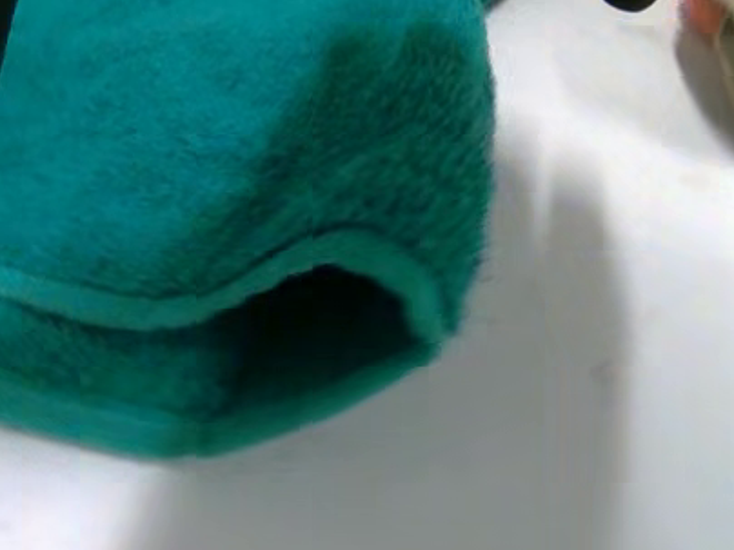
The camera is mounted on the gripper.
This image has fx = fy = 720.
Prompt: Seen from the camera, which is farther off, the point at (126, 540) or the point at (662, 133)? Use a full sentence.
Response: Of the two, the point at (126, 540) and the point at (662, 133), the farther is the point at (662, 133).

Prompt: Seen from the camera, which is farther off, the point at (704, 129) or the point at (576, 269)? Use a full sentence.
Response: Of the two, the point at (704, 129) and the point at (576, 269), the farther is the point at (704, 129).

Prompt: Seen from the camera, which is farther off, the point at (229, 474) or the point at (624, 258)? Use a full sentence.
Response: Of the two, the point at (229, 474) and the point at (624, 258), the farther is the point at (624, 258).

